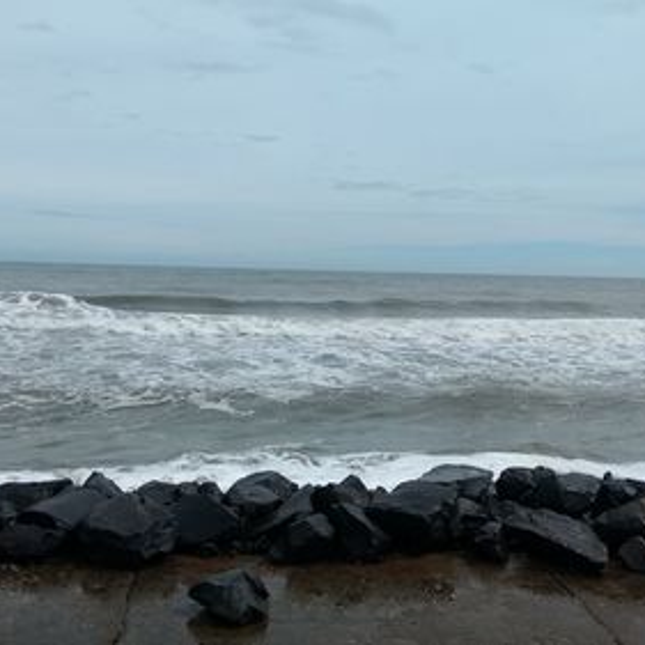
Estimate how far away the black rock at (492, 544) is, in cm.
509.8
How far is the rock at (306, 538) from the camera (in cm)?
499.6
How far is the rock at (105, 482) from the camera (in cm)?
591.2
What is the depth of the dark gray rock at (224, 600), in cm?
421.9
